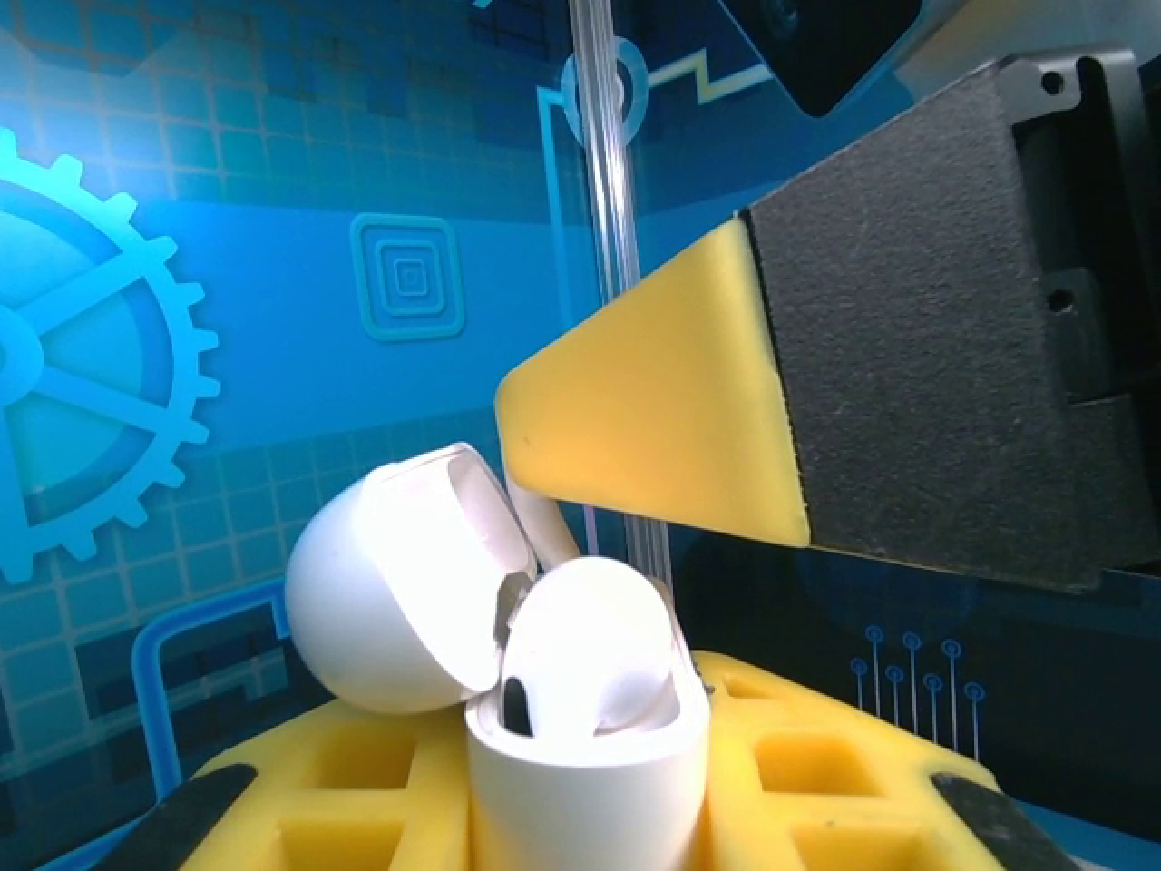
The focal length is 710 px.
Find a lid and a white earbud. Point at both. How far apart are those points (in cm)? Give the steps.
Lid: pixel (401, 567), depth ≈ 6.0 cm
White earbud: pixel (590, 643), depth ≈ 6.3 cm
Offset in the image plane ≈ 1.8 cm
Depth offset = 6.3 − 6.0 = 0.3 cm
Straight-line distance = √(offset in the image plane² + depth offset²) = √(1.8² + 0.3²) = 1.8 cm
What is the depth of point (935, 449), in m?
0.072
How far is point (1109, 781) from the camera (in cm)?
59.5
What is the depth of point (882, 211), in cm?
7.2
